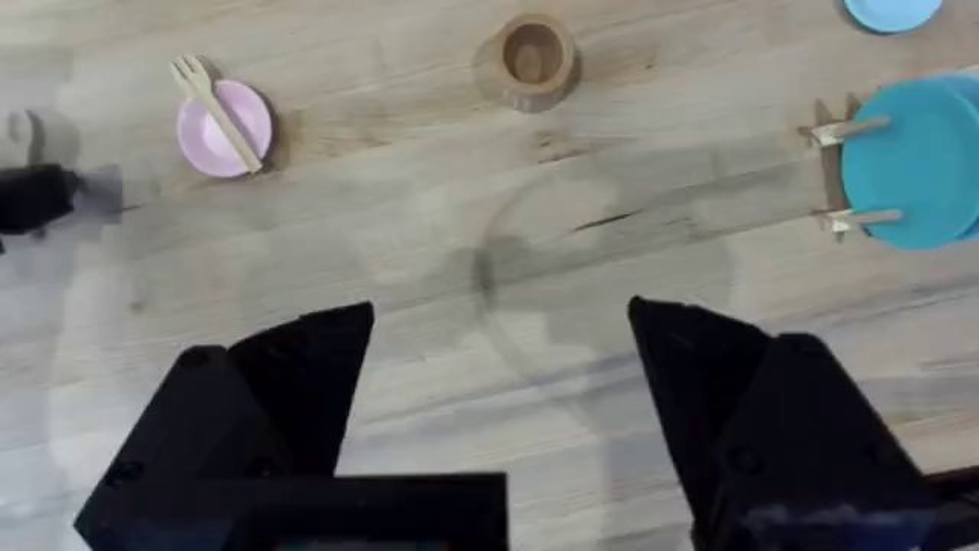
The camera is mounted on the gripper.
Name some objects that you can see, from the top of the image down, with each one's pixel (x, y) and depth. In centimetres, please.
1. wooden cup: [530, 65], 43.7 cm
2. wooden fork: [190, 72], 46.7 cm
3. wooden clothespin: [834, 133], 42.5 cm
4. pink plate: [202, 143], 46.8 cm
5. blue plate: [924, 164], 36.7 cm
6. wooden clothespin: [842, 222], 43.3 cm

